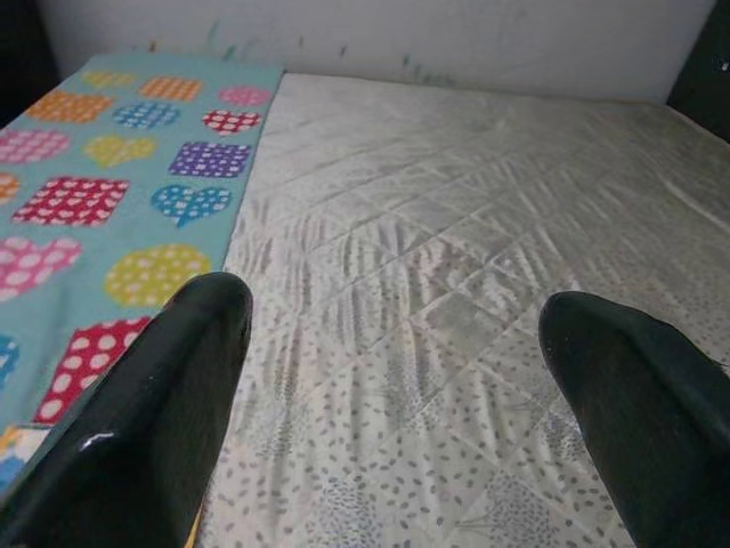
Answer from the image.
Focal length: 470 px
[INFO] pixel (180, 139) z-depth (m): 0.916
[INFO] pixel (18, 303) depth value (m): 0.556
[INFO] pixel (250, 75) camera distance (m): 1.222
